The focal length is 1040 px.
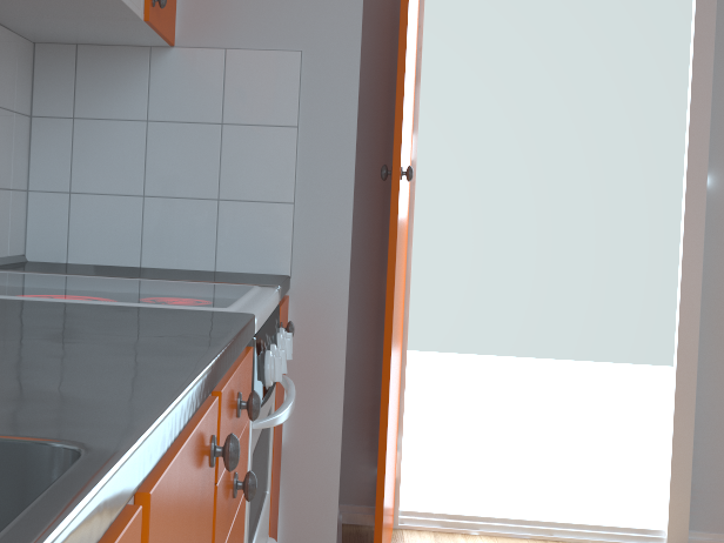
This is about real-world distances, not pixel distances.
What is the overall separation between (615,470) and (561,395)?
12.8 ft

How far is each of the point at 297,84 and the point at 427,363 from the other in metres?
13.0

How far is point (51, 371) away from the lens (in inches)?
36.4

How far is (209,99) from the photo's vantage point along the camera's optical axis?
8.27ft

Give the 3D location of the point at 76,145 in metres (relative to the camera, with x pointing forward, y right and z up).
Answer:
(2.52, -0.71, 0.31)

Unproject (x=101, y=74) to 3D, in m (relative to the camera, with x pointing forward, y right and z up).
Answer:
(2.51, -0.64, 0.49)

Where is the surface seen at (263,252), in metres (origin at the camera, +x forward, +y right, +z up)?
(2.54, -0.24, 0.05)

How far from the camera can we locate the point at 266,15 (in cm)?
252

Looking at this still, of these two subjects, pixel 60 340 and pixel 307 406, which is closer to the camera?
pixel 60 340

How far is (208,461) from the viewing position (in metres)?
1.07

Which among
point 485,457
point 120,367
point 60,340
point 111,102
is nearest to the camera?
point 120,367

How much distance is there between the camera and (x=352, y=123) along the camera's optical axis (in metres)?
2.54

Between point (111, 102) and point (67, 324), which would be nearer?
point (67, 324)

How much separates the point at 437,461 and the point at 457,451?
48 centimetres

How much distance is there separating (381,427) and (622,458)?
783 cm

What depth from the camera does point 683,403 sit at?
11.4ft

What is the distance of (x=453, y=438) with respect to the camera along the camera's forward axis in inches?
404

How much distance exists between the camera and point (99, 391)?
2.77 ft

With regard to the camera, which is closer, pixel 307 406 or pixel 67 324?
pixel 67 324

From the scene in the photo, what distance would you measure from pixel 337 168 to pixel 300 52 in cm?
30

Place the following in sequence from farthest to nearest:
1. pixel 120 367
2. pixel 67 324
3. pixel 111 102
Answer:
pixel 111 102 > pixel 67 324 > pixel 120 367

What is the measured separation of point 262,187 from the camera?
2535 millimetres

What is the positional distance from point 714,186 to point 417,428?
7432 millimetres
